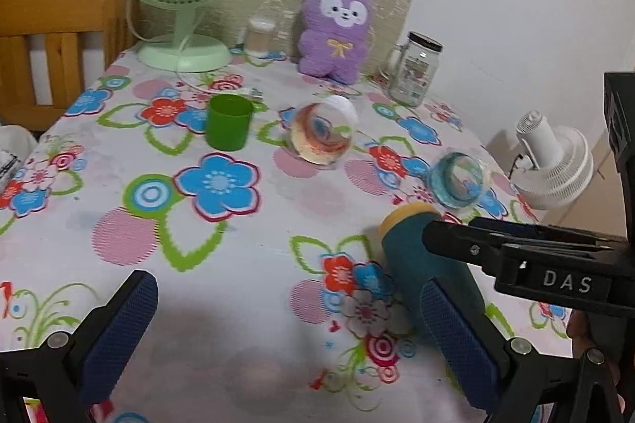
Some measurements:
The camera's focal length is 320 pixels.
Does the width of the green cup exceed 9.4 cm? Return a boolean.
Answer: False
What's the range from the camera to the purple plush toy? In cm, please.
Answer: About 52.3 cm.
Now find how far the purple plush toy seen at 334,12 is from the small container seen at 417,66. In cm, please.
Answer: approx 18.7 cm
